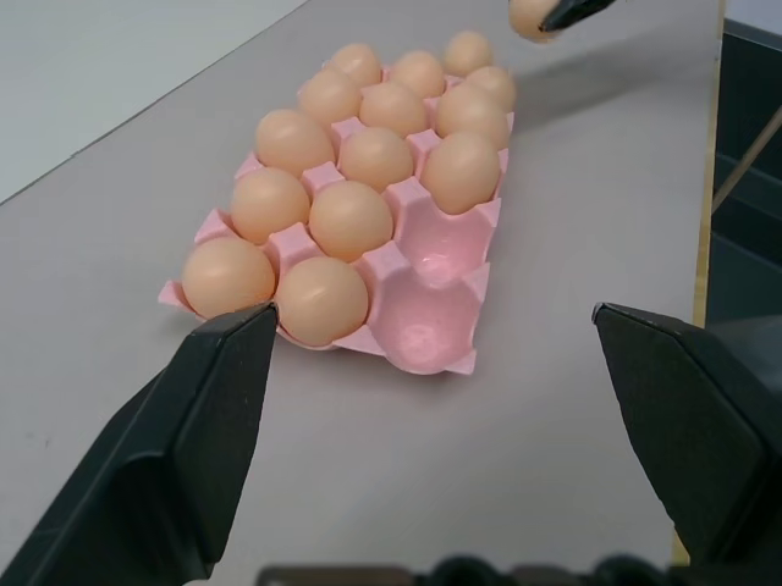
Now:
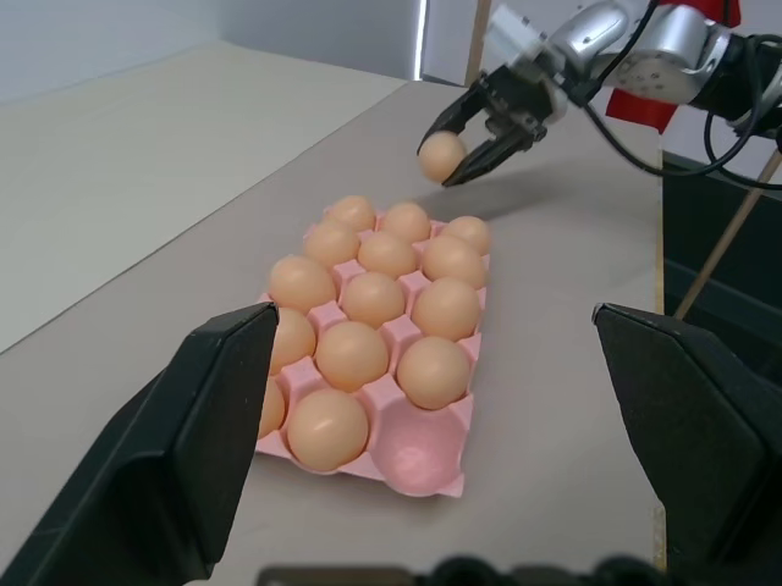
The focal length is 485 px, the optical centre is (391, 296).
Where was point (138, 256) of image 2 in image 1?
[114, 120]
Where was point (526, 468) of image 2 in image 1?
[545, 346]
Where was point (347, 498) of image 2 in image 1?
[346, 375]
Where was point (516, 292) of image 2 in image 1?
[542, 159]
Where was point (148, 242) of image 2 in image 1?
[124, 104]
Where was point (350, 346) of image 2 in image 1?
[347, 208]
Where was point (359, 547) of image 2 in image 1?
[358, 425]
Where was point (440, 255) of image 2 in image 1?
[456, 108]
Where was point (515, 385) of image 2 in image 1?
[536, 259]
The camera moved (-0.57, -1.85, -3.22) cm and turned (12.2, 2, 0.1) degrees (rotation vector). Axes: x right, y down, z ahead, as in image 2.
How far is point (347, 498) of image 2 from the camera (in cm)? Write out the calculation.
In image 1: (346, 375)
Lens distortion: small
Without the rotation = (346, 375) rotated by (-12.2, -2, -0.1) degrees = (326, 487)
Disparity in x = 326 - 347 = -21 px
Pixels from centre = 326 - 391 = -65 px
Depth = (focal length * move right - pixels from centre * move ahead) / disparity = (485 * (-0.57) - (-65) * (-3.22)) / (-21) = (-276.45 - 209.3) / (-21) = -485.75 / (-21) = 23.1 cm
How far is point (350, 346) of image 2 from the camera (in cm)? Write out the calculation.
In image 1: (347, 208)
Lens distortion: small
Without the rotation = (347, 208) rotated by (-12.2, -2, -0.1) degrees = (331, 312)
Disparity in y = 312 - 346 = -34 px
Pixels from centre = 312 - 296 = 16 px
Depth = (focal length * move down - pixels from centre * move ahead) / disparity = (485 * (-1.85) - 16 * (-3.22)) / (-34) = (-897.25 - (-51.52)) / (-34) = -845.73 / (-34) = 24.9 cm
